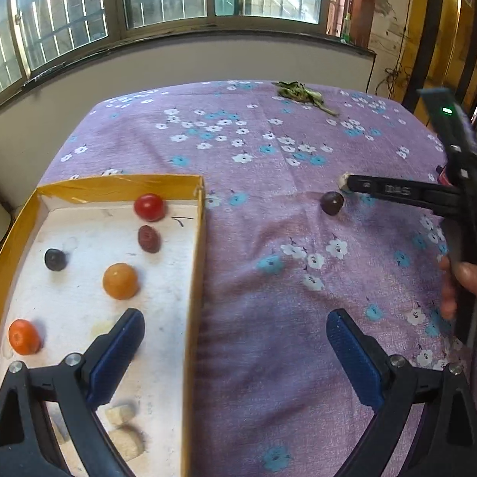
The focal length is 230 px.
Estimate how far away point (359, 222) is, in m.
0.240
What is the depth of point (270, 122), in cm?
36.3
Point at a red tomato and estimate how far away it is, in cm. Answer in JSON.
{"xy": [150, 207], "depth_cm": 22.2}
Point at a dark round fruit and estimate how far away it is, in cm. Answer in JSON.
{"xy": [332, 200], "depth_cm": 23.7}
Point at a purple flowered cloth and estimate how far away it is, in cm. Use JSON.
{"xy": [277, 404], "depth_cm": 14.6}
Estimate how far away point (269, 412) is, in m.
0.142
